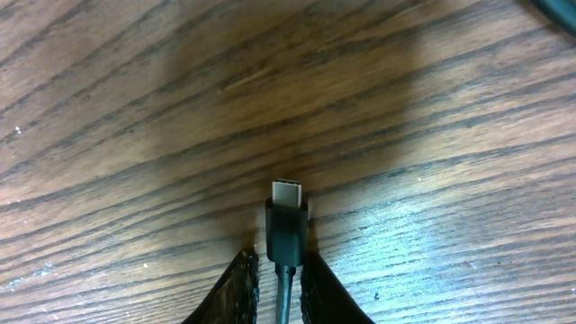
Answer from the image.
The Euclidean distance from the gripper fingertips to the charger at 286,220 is 2.1 centimetres.
